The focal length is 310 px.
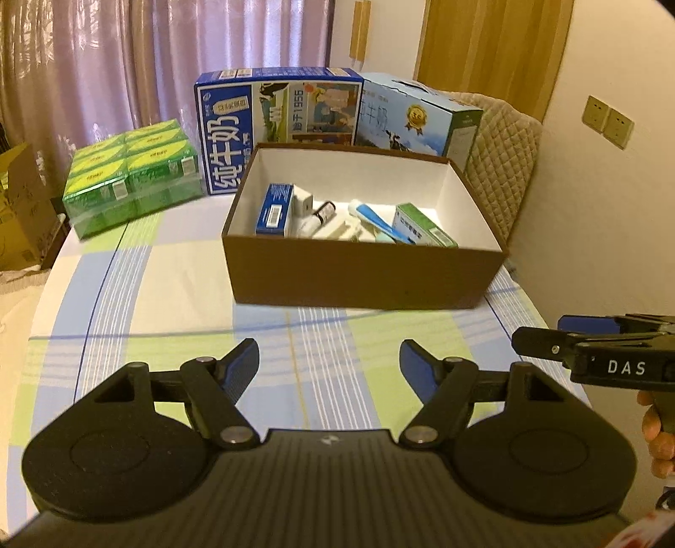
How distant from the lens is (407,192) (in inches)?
22.29

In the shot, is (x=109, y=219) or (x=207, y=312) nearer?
(x=207, y=312)

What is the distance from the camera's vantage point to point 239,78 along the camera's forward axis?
1.389 ft

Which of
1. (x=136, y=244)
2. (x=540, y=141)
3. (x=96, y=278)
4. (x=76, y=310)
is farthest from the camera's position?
(x=540, y=141)

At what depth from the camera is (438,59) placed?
59.1 cm

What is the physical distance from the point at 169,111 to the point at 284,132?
1103mm

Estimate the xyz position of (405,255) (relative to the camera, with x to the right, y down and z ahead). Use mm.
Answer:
(85, -14, 345)

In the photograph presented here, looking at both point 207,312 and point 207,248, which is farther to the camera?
point 207,248

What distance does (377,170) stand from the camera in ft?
1.754

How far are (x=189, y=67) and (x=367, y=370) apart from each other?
144.9 centimetres

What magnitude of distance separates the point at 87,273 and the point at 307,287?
37.6 centimetres

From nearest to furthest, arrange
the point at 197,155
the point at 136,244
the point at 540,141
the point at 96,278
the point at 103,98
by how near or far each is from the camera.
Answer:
the point at 96,278 → the point at 136,244 → the point at 197,155 → the point at 540,141 → the point at 103,98

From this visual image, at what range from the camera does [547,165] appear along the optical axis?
2.621 ft

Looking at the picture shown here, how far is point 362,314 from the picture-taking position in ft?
1.358

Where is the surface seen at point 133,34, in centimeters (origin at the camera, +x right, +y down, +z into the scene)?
(-83.9, -100.0, 85.7)

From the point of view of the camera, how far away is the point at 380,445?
0.057 m

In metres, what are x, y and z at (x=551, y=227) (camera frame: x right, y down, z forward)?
(0.719, -0.131, 0.833)

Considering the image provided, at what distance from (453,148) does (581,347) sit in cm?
50.0

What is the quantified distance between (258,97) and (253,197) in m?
0.171

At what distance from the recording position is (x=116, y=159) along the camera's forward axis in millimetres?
478

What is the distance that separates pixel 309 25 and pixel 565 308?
5.005 feet

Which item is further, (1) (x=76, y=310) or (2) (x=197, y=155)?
(2) (x=197, y=155)

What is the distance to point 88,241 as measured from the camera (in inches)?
17.95
